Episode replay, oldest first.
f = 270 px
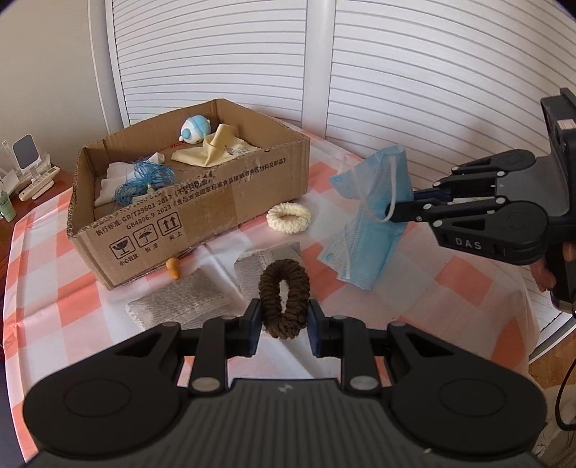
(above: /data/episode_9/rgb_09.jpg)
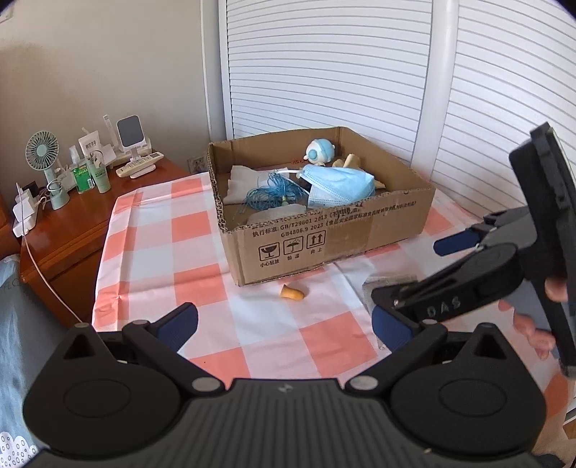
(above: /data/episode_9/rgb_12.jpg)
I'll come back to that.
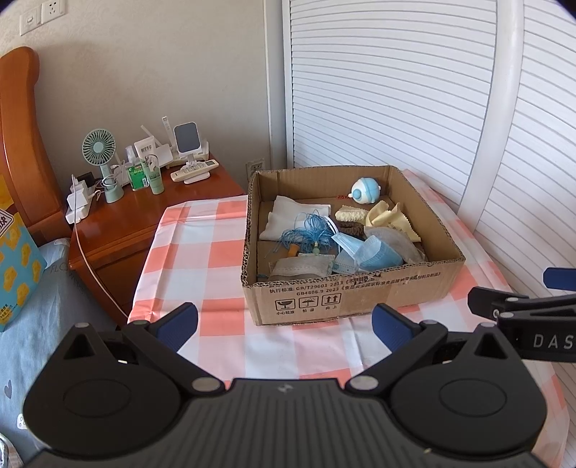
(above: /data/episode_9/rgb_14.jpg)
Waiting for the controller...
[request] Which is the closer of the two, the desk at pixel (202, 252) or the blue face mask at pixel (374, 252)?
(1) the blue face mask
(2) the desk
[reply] 1
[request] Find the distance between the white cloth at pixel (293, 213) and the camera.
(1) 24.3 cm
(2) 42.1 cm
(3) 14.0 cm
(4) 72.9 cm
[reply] 2
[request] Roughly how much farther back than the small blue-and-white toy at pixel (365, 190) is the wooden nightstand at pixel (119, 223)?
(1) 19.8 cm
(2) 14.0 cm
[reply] 2
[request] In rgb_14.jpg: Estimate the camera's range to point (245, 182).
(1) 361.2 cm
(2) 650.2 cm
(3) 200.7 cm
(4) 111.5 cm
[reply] 4
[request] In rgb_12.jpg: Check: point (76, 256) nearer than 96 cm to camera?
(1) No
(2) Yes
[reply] 2
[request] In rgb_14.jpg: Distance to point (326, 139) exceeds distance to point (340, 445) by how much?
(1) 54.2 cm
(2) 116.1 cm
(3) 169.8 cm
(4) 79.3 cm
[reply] 4
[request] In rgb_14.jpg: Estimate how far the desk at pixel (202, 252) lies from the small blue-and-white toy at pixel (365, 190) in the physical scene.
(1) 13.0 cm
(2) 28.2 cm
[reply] 2
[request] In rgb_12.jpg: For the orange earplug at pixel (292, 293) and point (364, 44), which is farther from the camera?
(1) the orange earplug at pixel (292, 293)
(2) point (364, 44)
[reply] 2
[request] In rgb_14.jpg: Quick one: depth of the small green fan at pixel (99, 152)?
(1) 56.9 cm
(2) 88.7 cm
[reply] 1
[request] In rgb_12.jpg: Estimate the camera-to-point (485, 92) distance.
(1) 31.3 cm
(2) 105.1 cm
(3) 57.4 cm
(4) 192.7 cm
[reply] 1
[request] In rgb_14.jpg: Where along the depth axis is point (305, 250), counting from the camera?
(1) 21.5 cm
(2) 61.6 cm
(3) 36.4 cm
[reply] 3
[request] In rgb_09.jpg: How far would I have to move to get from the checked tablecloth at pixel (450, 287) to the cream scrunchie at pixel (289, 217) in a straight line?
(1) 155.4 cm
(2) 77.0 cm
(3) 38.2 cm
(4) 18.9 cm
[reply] 4
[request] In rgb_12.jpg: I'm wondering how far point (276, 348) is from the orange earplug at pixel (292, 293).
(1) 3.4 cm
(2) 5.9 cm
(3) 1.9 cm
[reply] 2
